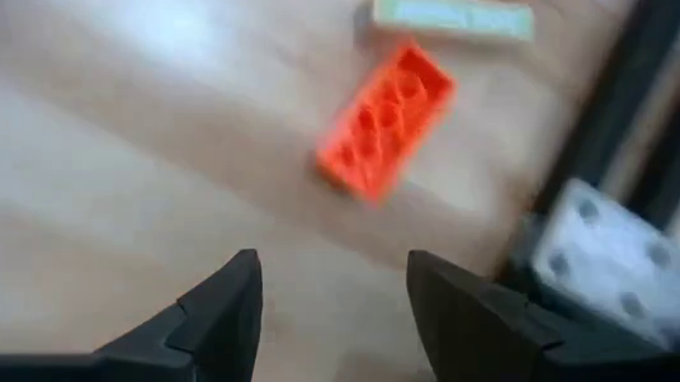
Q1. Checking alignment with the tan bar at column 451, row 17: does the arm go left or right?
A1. Right, no doubt.

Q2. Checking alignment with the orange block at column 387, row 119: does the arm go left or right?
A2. Right, no doubt.

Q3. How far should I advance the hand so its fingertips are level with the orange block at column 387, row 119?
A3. About 8.9cm, forward only.

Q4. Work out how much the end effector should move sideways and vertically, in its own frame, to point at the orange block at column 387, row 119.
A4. Move the gripper 2.7cm right and 2.3cm up.

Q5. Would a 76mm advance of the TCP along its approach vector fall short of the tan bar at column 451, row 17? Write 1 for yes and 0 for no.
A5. 1

